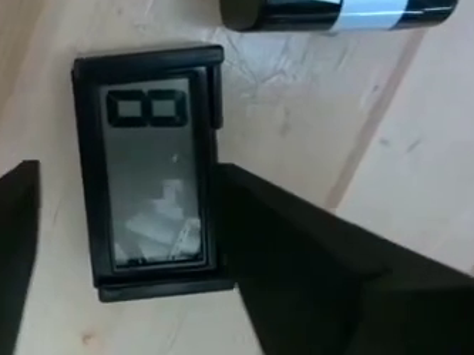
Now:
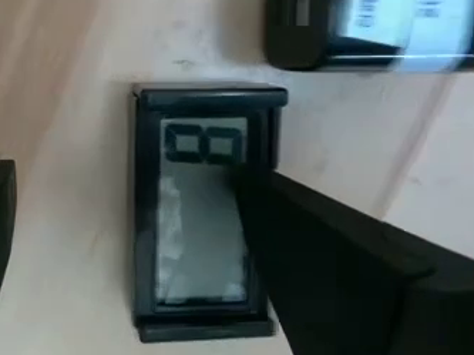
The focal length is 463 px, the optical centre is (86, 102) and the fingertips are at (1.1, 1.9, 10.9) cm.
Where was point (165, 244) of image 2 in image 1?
[118, 207]
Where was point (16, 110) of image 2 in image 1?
out of view
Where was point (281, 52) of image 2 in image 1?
[230, 12]
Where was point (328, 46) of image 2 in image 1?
[264, 5]
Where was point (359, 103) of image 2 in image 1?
[322, 62]
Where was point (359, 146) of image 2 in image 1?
[322, 107]
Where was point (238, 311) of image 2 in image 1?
[195, 268]
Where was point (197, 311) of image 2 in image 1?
[154, 270]
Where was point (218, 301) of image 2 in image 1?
[175, 259]
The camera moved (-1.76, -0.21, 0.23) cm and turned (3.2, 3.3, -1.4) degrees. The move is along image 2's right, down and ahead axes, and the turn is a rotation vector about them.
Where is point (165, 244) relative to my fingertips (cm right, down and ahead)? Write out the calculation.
In image 1: (118, 207)
Lens distortion: small
Without the rotation = (118, 207) rotated by (-3.2, -3.3, 1.4) degrees = (89, 235)
Disparity in x = 89 - 165 = -76 px
Pixels from centre = 89 - 86 = 3 px
Depth = (focal length * move right - pixels from centre * move ahead) / disparity = (463 * (-1.76) - 3 * 0.23) / (-76) = (-814.88 - 0.69) / (-76) = -815.57 / (-76) = 10.7 cm
Right of the camera = (x - centre x) * depth / focal length = (165 - 86) * 10.7 / 463 = 1.8 cm
Down from the camera = (y - centre y) * depth / focal length = (244 - 102) * 10.7 / 463 = 3.3 cm
From the fingertips = (right, down, depth) - fingertips = (1.8, 3.3, 10.7) - (1.1, 1.9, 10.9) = (0.7, 1.4, -0.2) cm
Between the fingers? maybe
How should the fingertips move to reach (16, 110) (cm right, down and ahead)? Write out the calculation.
In image 1: out of view, so can't triangulate
Estimated depth ~ 11.9 cm
Right of the camera = (x - centre x) * depth / focal length = (16 - 86) * 11.9 / 463 = -1.8 cm
Down from the camera = (y - centre y) * depth / focal length = (110 - 102) * 11.9 / 463 = 0.2 cm
From the fingertips = (right, down, depth) - fingertips = (-1.8, 0.2, 11.9) - (1.1, 1.9, 10.9) = (-2.9, -1.7, 1.0) cm
Between the fingers? maybe
